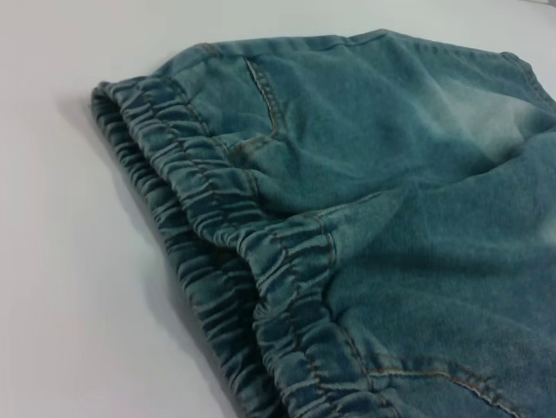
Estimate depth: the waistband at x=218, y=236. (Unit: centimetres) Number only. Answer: 22.9
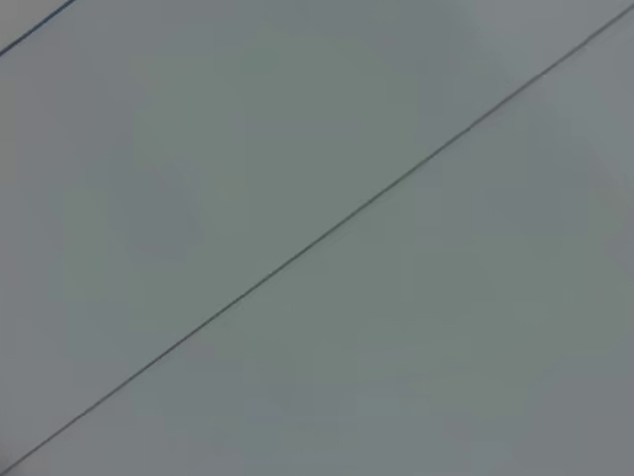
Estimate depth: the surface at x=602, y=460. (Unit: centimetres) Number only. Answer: 82.7
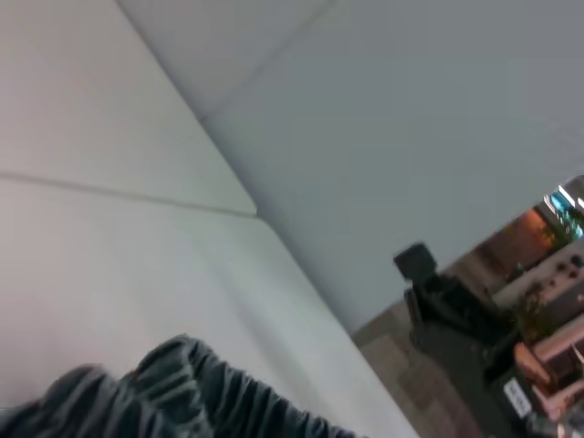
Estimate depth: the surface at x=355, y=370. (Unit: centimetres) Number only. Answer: 63.3
